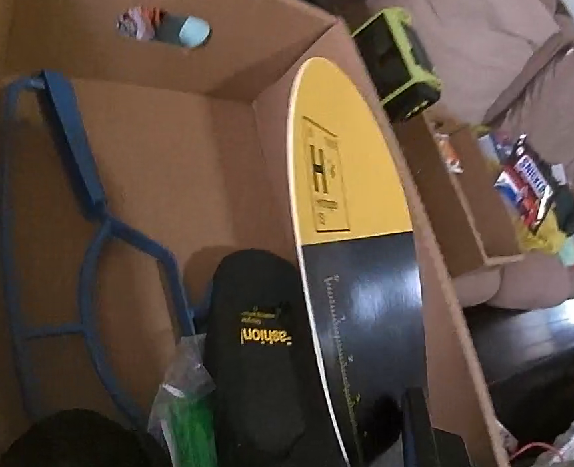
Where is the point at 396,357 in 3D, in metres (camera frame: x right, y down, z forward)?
(0.033, 0.038, 0.120)

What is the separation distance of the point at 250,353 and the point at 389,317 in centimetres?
11.6

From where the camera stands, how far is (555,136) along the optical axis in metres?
1.176

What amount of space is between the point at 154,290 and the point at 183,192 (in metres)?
0.073

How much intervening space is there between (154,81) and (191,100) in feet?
0.118

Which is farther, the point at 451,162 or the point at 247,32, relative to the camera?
the point at 451,162

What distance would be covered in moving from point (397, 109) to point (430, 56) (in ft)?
1.280

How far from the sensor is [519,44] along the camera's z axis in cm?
85.6

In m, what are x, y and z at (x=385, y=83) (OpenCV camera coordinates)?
(0.116, -0.194, 0.491)

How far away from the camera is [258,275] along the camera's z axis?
0.247 metres

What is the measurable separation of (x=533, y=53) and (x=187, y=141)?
1.096 metres

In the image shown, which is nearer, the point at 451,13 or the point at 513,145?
the point at 451,13

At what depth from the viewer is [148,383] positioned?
201 millimetres

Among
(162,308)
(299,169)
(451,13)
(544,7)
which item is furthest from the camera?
(544,7)

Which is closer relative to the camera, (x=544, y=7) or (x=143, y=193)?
(x=143, y=193)

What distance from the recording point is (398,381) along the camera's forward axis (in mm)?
118

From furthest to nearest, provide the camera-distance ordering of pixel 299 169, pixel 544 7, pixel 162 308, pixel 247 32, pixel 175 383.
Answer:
pixel 544 7 > pixel 247 32 > pixel 162 308 > pixel 175 383 > pixel 299 169

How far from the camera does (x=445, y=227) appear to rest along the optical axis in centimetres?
74.2

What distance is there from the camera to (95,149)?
9.64 inches

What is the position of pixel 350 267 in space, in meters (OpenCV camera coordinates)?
(0.017, 0.009, 0.110)

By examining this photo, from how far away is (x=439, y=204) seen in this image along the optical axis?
2.464 feet

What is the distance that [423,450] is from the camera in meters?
0.082

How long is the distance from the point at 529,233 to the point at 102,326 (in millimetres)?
985
